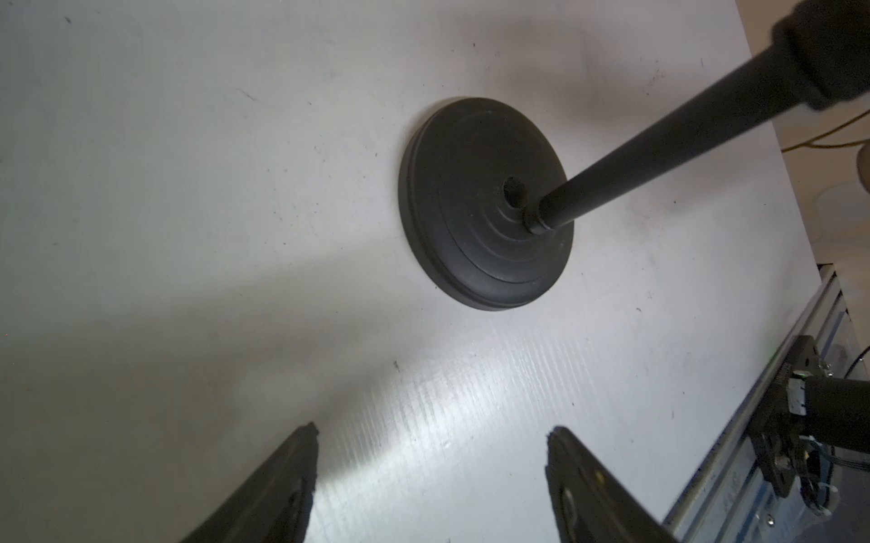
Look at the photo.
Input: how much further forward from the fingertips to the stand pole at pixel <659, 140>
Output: 4.6 cm along the approach axis.
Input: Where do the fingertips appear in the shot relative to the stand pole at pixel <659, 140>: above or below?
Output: The fingertips appear below the stand pole at pixel <659, 140> in the shot.
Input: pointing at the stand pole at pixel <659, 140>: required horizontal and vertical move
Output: Needs 7.5 cm right and 7.9 cm up to point at the stand pole at pixel <659, 140>.
